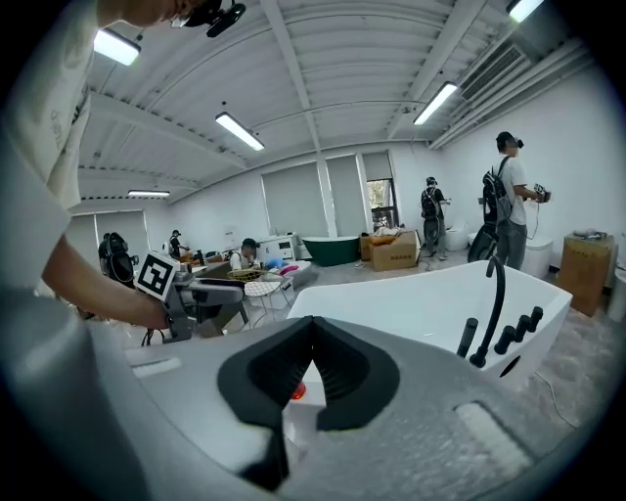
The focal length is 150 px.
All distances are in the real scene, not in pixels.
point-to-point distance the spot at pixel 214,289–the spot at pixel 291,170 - 374 cm.
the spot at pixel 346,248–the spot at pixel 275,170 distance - 256 cm.
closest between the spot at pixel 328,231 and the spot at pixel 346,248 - The spot at pixel 346,248.
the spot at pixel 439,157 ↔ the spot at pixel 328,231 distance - 337 cm.
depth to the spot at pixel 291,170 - 336 cm.
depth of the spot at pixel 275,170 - 338 cm.
